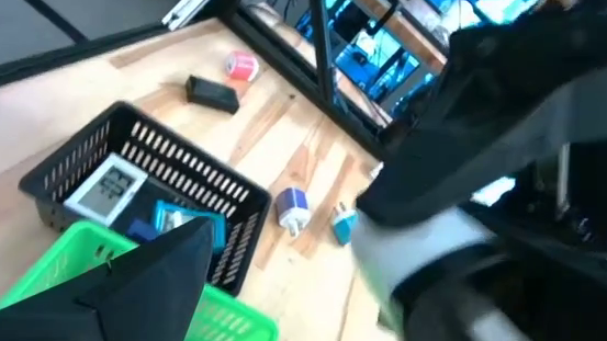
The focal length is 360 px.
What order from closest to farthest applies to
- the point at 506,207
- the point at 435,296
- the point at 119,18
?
the point at 435,296 < the point at 506,207 < the point at 119,18

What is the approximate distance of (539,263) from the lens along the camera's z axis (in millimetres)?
77

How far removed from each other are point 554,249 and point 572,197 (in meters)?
0.063

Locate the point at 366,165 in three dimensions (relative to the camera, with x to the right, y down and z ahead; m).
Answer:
(0.103, -0.009, 0.587)

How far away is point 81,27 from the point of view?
1.580 meters

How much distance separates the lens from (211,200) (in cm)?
33.9

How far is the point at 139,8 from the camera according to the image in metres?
1.898

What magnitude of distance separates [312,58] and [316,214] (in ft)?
1.217

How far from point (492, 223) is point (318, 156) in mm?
426

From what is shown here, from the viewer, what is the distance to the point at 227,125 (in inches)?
17.46

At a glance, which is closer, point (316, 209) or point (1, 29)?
point (316, 209)

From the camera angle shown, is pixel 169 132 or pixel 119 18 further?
pixel 119 18

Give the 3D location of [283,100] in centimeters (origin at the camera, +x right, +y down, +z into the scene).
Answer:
(-3.0, -10.8, 55.7)

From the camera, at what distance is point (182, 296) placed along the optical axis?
8.8cm

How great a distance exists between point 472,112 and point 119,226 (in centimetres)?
27.1

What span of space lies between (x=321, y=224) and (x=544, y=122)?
36.0 cm

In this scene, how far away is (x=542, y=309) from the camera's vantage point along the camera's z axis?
7.6 centimetres

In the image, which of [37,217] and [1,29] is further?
[1,29]

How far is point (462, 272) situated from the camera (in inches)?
2.68

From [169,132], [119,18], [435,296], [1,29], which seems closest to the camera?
[435,296]

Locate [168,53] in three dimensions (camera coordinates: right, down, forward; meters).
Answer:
(-0.171, -0.149, 0.459)

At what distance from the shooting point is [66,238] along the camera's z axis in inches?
8.26

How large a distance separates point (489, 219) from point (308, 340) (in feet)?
0.902
